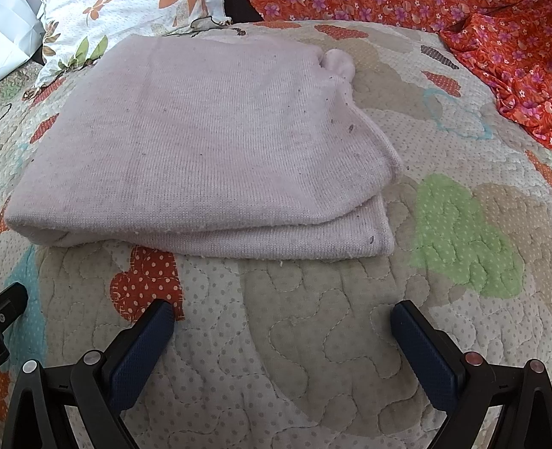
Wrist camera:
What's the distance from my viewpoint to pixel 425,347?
74 mm.
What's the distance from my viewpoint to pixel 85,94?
119 mm.
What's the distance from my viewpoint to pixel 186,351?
97 mm.
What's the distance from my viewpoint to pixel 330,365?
94 mm.
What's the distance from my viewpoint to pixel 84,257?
121 mm.
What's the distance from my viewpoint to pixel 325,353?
97 mm.
